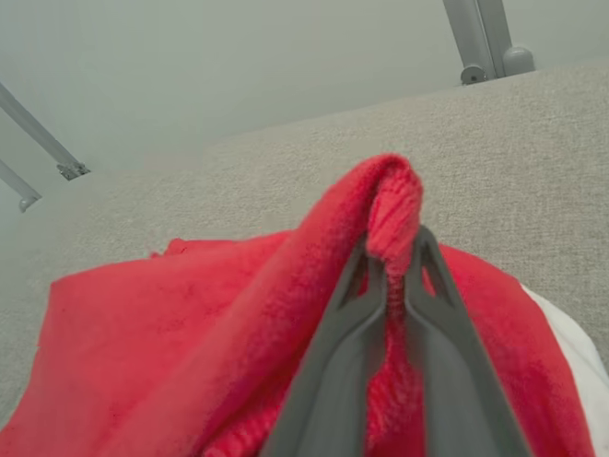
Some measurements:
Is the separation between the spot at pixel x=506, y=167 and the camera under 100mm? No
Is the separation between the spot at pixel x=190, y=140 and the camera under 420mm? No
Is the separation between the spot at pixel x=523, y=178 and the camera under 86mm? No
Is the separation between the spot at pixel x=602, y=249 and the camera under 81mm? No
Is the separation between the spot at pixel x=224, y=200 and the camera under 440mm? Yes
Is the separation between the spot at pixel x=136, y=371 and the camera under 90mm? No
